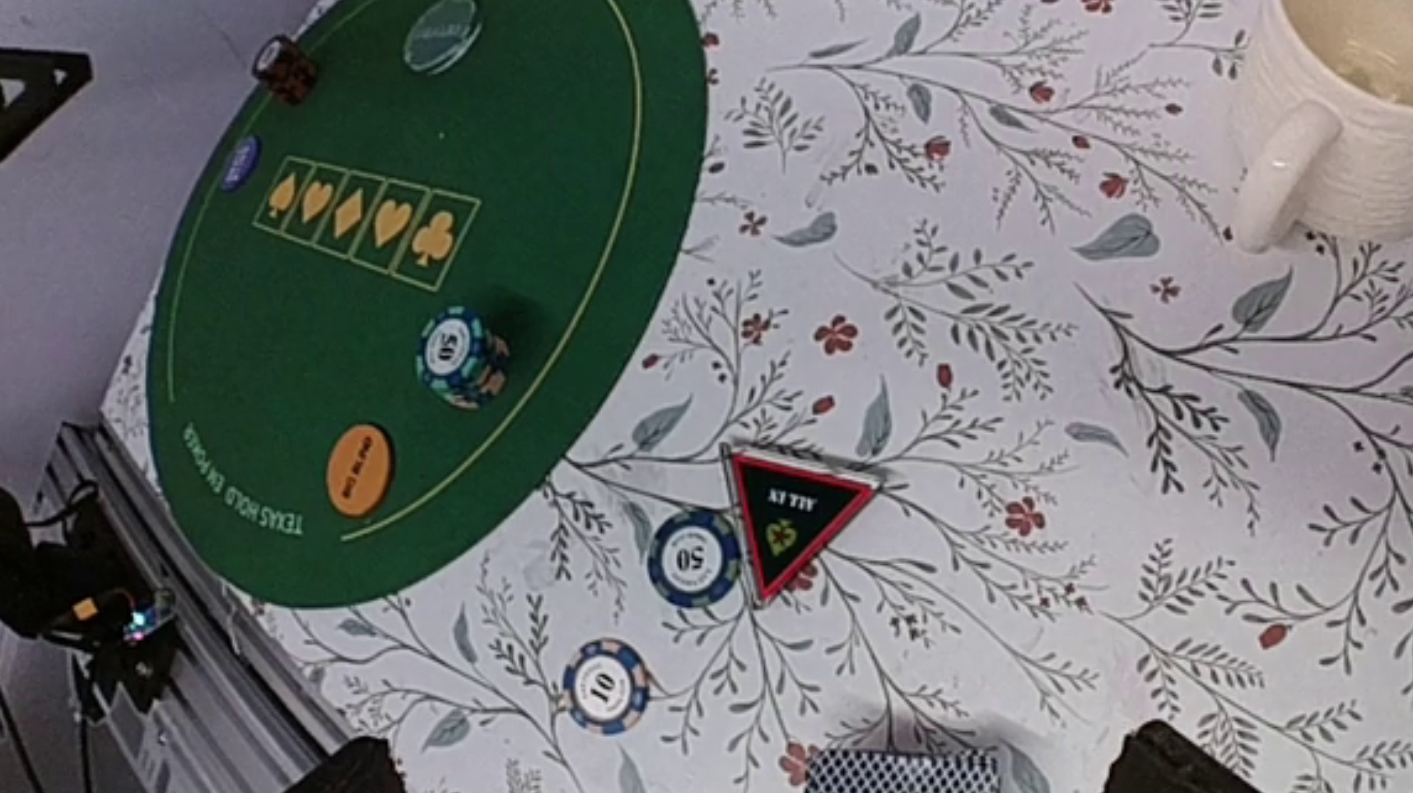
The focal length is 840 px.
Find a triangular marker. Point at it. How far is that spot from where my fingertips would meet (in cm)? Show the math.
Where the fingertips would meet: at (758, 788), depth ~ 9.3 cm
Triangular marker: at (796, 505), depth ~ 31.8 cm
Forward = object depth - fingertip depth = 31.8 - 9.3 = 22.5 cm
Right of the fingertips ~ 1.7 cm
Down from the fingertips ~ 0.4 cm
Distance = sqrt(forward**2 + right**2 + down**2) = sqrt(22.5**2 + 1.7**2 + 0.4**2) = 22.6 cm
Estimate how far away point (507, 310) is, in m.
0.406
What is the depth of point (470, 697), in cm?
34.8
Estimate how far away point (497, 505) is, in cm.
37.2
